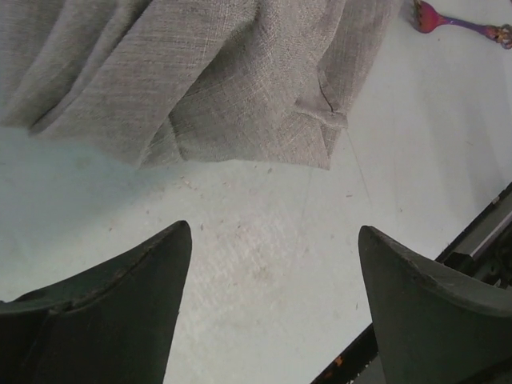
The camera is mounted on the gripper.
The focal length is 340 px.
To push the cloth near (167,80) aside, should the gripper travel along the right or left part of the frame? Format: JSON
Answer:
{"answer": "left"}
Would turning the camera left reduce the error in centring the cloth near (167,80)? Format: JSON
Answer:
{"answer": "yes"}
